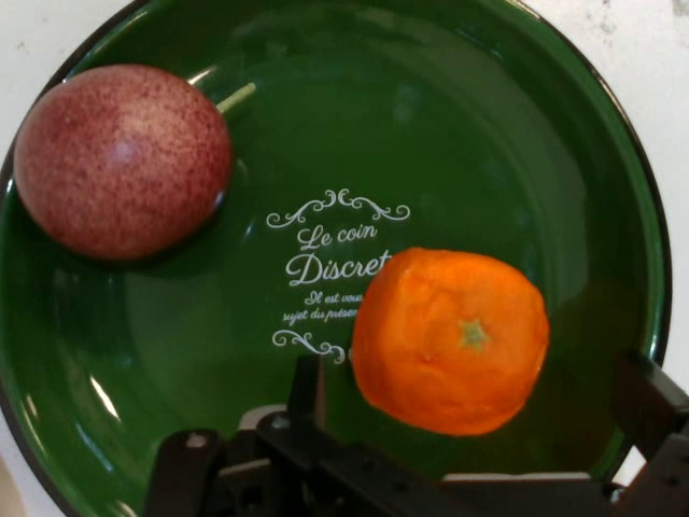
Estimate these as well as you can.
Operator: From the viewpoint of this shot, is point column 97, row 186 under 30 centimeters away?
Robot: yes
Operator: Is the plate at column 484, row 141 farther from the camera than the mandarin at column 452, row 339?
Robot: yes
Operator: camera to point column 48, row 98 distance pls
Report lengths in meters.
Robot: about 0.200 meters
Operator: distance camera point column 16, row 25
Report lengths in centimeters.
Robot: about 26.1 centimeters
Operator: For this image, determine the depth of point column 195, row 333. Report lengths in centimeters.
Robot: about 24.0 centimeters
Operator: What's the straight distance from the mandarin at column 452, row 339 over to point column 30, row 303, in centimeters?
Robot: about 14.2 centimeters
